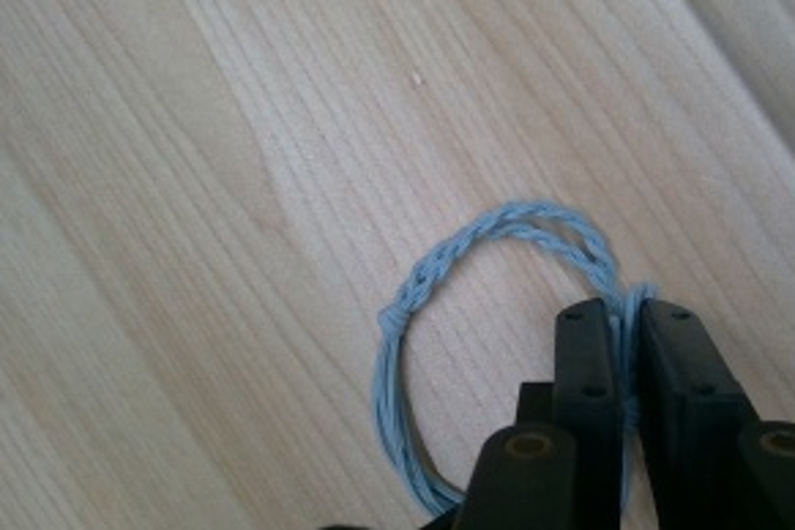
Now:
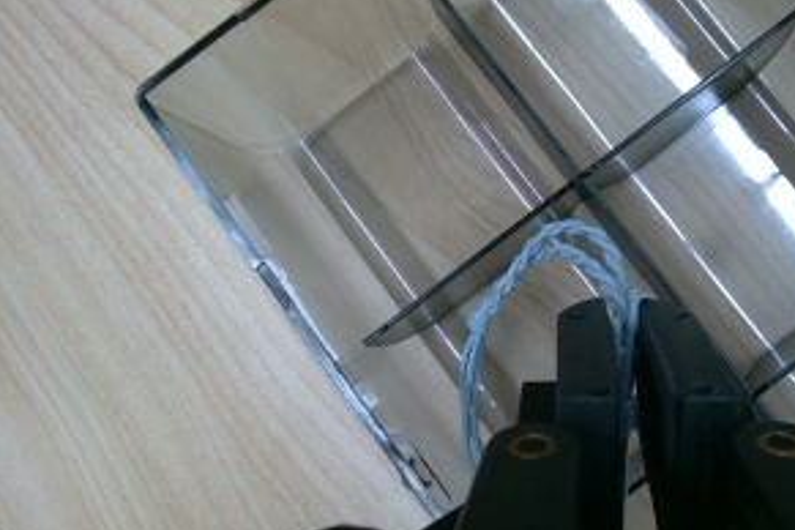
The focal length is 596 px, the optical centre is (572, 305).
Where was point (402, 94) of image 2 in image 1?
out of view
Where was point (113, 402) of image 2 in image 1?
out of view
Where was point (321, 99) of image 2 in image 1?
out of view
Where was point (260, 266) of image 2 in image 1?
out of view
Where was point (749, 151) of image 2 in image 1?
out of view
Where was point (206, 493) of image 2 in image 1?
out of view
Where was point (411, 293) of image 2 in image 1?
out of view
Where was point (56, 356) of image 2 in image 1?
out of view
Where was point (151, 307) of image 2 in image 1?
out of view
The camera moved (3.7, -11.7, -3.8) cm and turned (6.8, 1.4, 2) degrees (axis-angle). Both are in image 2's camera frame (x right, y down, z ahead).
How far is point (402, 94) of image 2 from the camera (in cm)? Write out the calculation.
Match in image 1: out of view, so can't triangulate
Depth ~ 15.6 cm
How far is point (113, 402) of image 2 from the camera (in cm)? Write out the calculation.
Match in image 1: out of view, so can't triangulate
Depth ~ 15.7 cm
